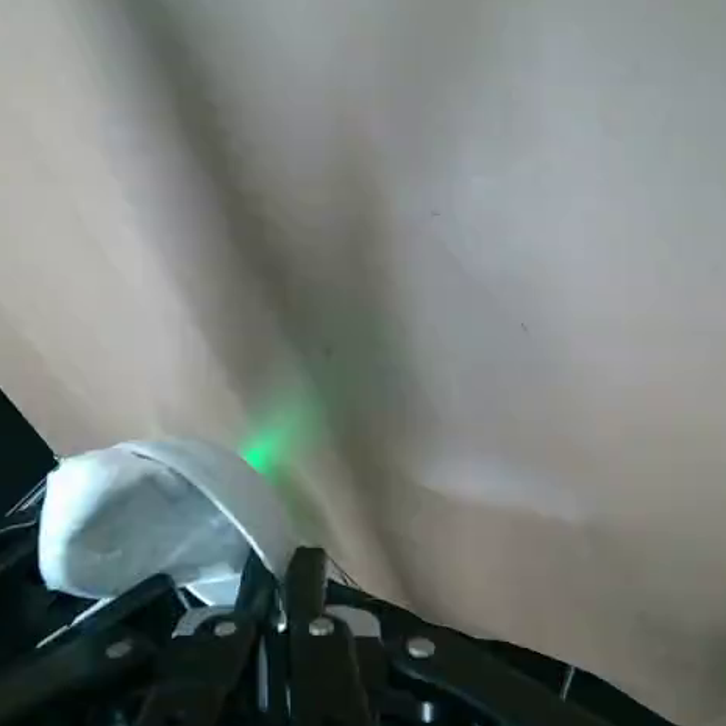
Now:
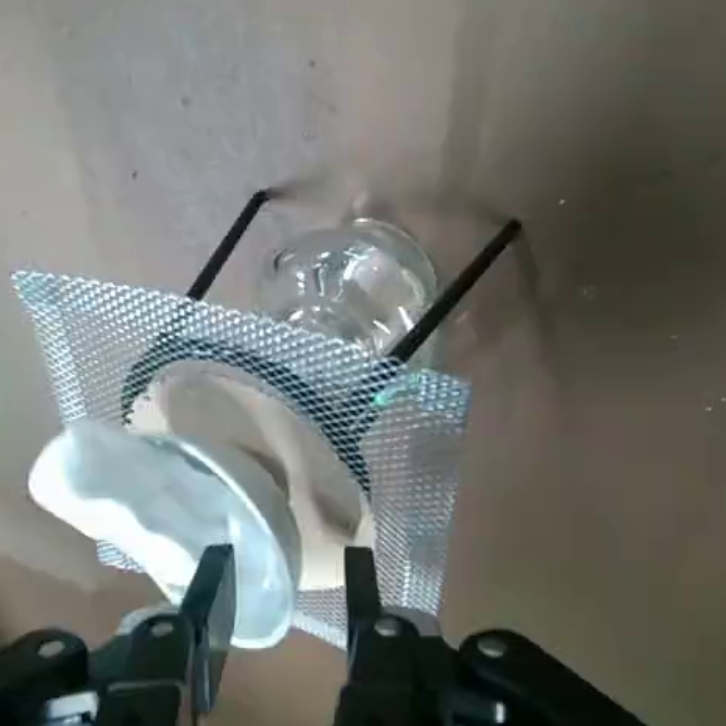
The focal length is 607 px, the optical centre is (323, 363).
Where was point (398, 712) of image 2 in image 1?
on the gripper
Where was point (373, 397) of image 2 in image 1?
out of view
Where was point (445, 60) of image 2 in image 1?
out of view
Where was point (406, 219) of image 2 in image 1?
out of view
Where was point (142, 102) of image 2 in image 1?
out of view
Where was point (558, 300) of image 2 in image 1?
out of view
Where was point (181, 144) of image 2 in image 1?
out of view
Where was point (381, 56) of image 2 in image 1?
out of view
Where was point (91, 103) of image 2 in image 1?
out of view
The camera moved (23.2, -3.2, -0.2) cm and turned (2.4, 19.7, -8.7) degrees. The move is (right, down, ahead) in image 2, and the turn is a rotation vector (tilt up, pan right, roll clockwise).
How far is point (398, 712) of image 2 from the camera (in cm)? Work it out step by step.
In image 1: it moves with the camera, so can't triangulate
Depth ≈ 7.9 cm
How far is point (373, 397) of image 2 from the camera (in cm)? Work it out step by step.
In image 1: out of view, so can't triangulate
Depth ≈ 14.0 cm
